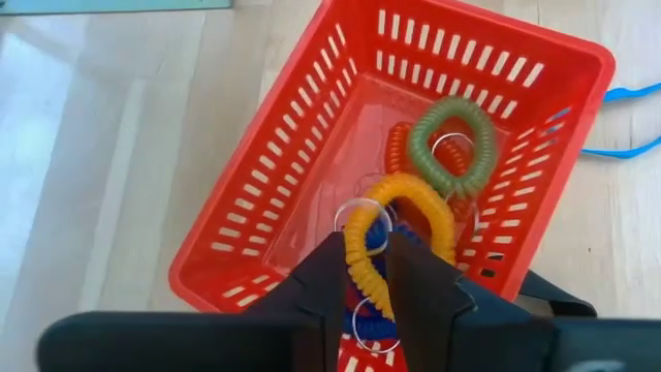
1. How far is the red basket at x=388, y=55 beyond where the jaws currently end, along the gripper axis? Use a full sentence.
The approach-axis offset between the TCP and the red basket is 0.088 m.
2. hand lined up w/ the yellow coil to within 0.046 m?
Yes
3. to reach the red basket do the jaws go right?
Yes
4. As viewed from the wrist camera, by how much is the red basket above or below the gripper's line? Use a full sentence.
To line the gripper up with the red basket in its own frame, it must move 0.062 m up.
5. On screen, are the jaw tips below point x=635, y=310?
No.
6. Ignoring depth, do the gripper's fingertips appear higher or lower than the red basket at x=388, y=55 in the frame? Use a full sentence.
The gripper's fingertips are lower in the frame.
